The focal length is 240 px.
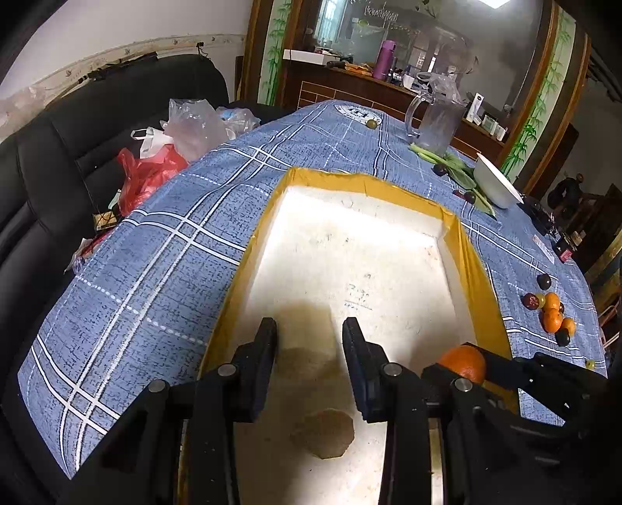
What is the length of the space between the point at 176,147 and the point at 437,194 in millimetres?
622

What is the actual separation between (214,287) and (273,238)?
0.07 m

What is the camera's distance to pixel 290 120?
38.3 centimetres

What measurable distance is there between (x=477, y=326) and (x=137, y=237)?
0.29m

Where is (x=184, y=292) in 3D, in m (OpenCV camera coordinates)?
(-0.086, 0.021, 0.147)

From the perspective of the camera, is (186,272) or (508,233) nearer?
(186,272)

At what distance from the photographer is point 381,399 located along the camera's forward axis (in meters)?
0.07

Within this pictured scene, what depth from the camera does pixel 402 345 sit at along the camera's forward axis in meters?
0.16

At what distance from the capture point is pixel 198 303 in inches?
5.81

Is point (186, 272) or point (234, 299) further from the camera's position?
point (186, 272)

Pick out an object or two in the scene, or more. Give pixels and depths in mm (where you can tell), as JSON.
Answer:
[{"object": "white foam tray", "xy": [373, 186], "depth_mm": 216}, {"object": "lone green fruit", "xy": [372, 123], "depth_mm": 460}, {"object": "clear jug", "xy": [439, 120]}]

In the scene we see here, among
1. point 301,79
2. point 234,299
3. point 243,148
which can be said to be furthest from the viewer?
point 301,79

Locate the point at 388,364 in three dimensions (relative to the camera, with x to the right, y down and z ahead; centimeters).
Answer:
(2.9, 3.7, 7.8)

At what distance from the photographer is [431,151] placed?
42.6 cm

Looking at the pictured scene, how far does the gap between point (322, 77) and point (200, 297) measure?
3.951 ft

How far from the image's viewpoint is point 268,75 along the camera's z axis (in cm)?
110.9

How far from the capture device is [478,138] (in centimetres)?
82.3

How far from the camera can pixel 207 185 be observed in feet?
0.71
